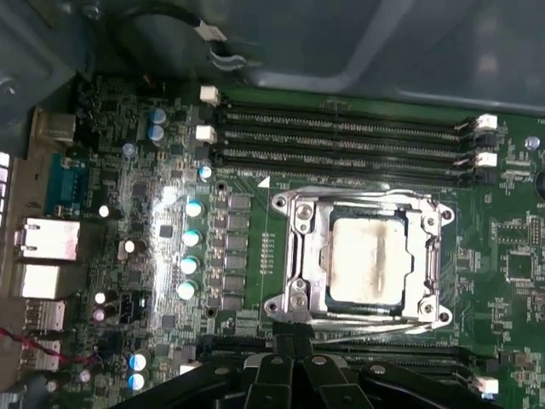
Measured in 3D, the distance from the point at [155, 223] to the cpu located at [366, 260] is 4.5in.
The camera is separated from the cpu located at [366, 260] by 7.0in.
The real-world distance between the point at [52, 198] and the point at [467, 260] is approximately 8.9in.
From the viewpoint of this photo, the point at [191, 167] is 7.3in away.
Along the camera's viewing axis, the point at [287, 210] is 7.3in out.
Relative to the camera, the point at [52, 198] sits at a depth of 6.6in.
The actual distance between the point at [496, 210] and the point at [287, 210] is close to 4.8in.
